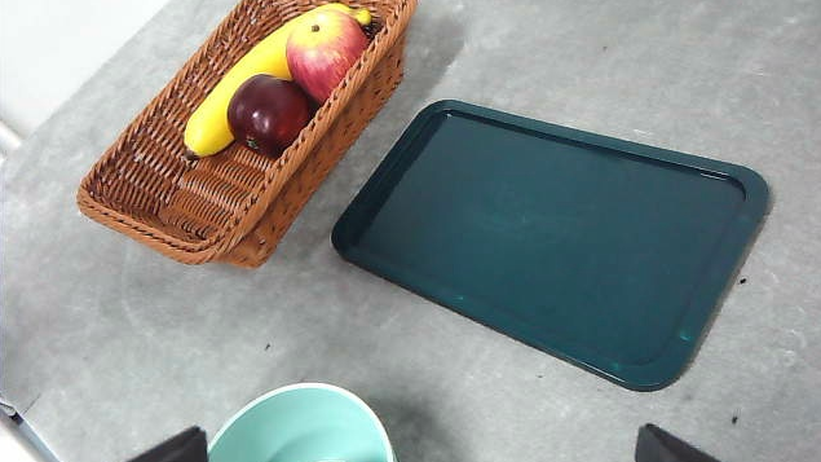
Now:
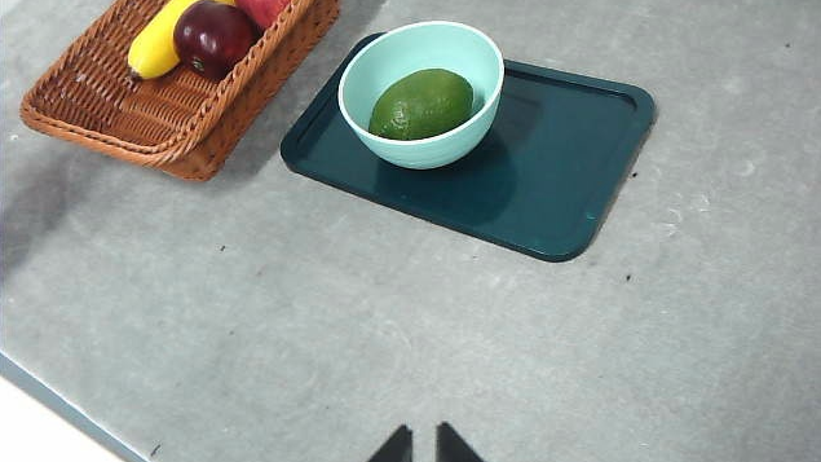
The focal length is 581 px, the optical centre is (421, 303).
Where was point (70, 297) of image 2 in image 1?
[116, 392]
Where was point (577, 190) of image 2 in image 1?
[668, 299]
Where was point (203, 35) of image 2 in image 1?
[256, 114]
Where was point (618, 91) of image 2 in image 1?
[722, 172]
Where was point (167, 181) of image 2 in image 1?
[218, 268]
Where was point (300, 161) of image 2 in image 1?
[351, 249]
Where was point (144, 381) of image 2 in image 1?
out of view
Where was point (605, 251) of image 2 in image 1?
[705, 381]
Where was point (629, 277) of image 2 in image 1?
[735, 420]
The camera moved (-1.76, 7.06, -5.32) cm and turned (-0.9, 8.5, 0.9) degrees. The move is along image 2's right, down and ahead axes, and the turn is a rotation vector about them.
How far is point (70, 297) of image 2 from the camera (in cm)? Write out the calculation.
In image 1: (116, 392)
Lens distortion: small
Without the rotation = (116, 392) rotated by (0.9, -8.5, -0.9) degrees = (-2, 397)
Shift in y = 397 - 297 = 100 px
Pixels from centre = 397 - 303 = 94 px
Depth = (focal length * move down - pixels from centre * move ahead) / shift = (581 * 7.06 - 94 * (-5.32)) / 100 = (4101.86 - (-500.08)) / 100 = 4601.94 / 100 = 46.0 cm
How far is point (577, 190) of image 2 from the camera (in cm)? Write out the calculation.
In image 1: (668, 299)
Lens distortion: small
Without the rotation = (668, 299) rotated by (0.9, -8.5, -0.9) degrees = (571, 287)
Shift in y = 287 - 190 = 97 px
Pixels from centre = 287 - 303 = -16 px
Depth = (focal length * move down - pixels from centre * move ahead) / shift = (581 * 7.06 - (-16) * (-5.32)) / 97 = (4101.86 - 85.12) / 97 = 4016.74 / 97 = 41.4 cm
